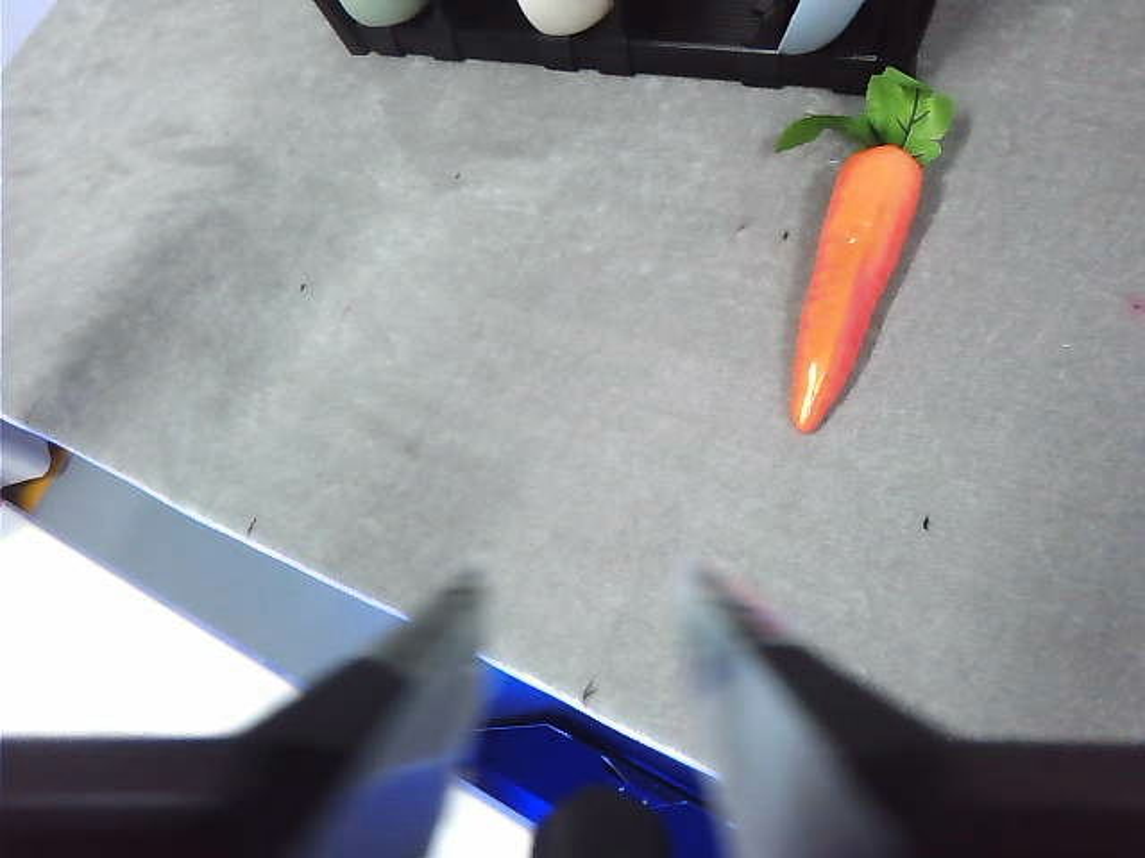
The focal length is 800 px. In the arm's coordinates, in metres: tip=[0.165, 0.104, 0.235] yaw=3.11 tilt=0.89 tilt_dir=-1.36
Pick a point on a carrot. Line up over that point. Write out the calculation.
Carrot: at (904, 124)
Spot straight below the gripper: (738, 742)
Error right in the picture ≈ 0.105 m
Error up in the picture ≈ 0.272 m
Picture right, in the arm's axes = (cos(yaw), sin(yaw)) = (cos(3.11), sin(3.11)) = (-1.000, 0.032)
Picture up, in the arm's axes = (-sin(yaw), cos(yaw)) = (-0.032, -1.000)
Move = error right · picture right + error up · picture up = 0.105 · (-1.000, 0.032) + 0.272 · (-0.032, -1.000) = (-0.114, -0.269) m
Goal = tip + move = (0.165, 0.104) + (-0.114, -0.269) = (0.051, -0.165) m
Distance to move = √((-0.114)² + (-0.269)²) = 0.292 m
Lined up before the move (within 0.02 m)? 0.292 ≥ 0.02, so no
